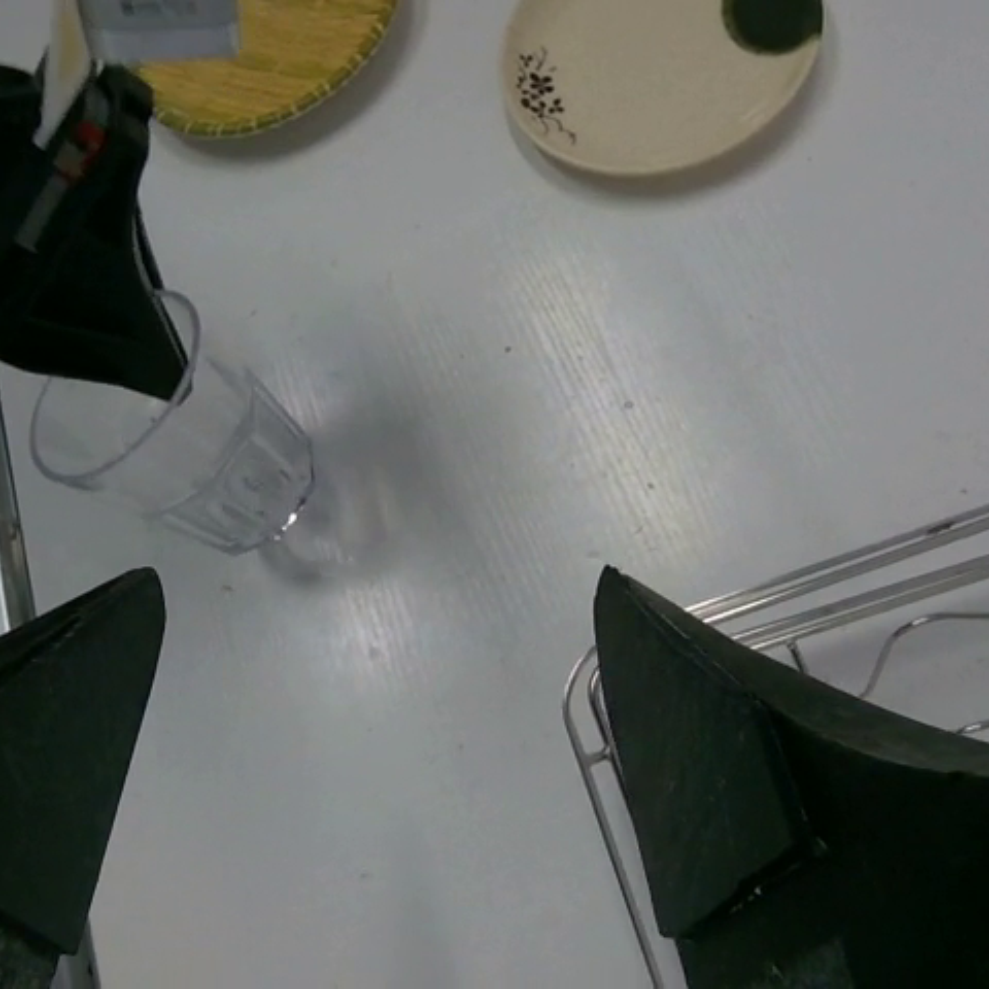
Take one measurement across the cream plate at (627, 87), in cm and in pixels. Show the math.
Physical span ≈ 14.0 cm
Edges: (503, 88), (800, 88)
Span in pixels = 800 − 503 = 297 px
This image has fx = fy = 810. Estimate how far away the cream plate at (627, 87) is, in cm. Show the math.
Depth = focal length × physical span ÷ span in pixels = 810 × 14.0 ÷ 297 = 38.2 cm
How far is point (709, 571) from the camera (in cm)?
33.6
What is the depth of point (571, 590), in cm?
35.1
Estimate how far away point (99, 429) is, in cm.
33.5
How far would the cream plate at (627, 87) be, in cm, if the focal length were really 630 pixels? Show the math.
Depth = focal length × physical span ÷ span in pixels = 630 × 14.0 ÷ 297 = 29.7 cm
